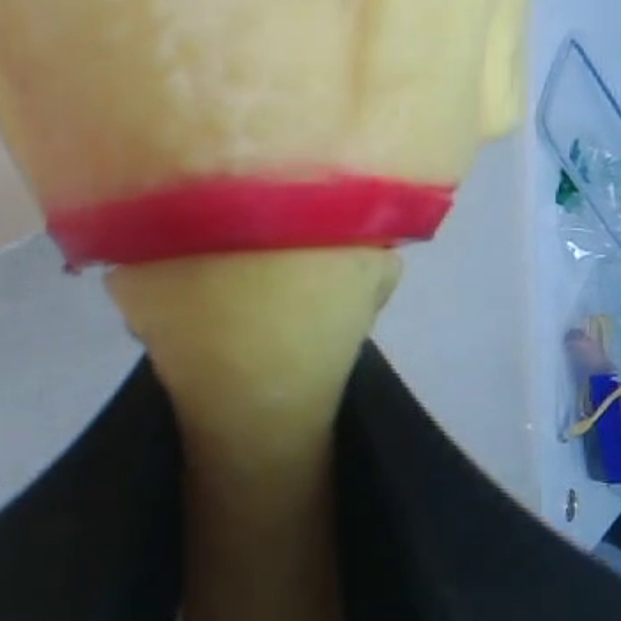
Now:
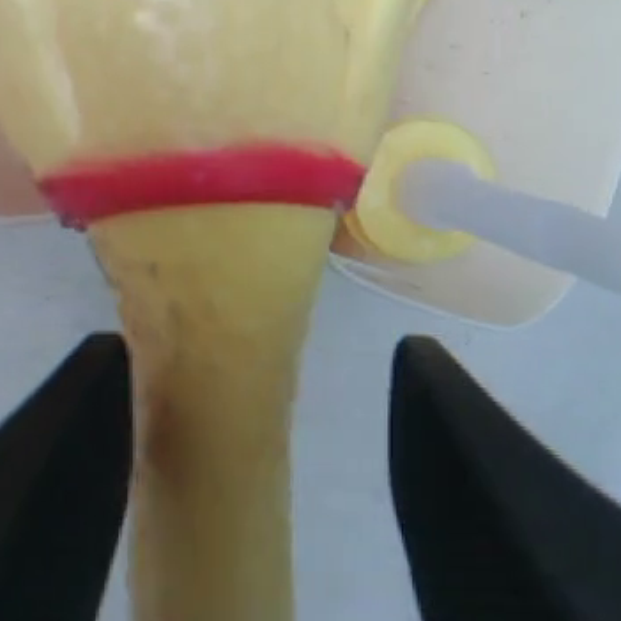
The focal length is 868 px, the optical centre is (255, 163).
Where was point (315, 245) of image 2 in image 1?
moved
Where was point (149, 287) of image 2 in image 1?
moved
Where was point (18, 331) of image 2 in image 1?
[11, 332]
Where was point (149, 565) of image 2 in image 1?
moved
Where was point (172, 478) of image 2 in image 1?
moved
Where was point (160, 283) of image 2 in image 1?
moved
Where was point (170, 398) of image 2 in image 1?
moved
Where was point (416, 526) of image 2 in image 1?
on the gripper
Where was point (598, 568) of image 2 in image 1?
on the gripper
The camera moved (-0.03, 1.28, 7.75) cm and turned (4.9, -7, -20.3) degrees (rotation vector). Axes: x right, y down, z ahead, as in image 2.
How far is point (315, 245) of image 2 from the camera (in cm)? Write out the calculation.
Same point in image 1: it moved, so can't triangulate
Estimated depth ~ 13.0 cm
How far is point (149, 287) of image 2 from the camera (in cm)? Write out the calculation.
Same point in image 1: it moved, so can't triangulate
Estimated depth ~ 12.4 cm
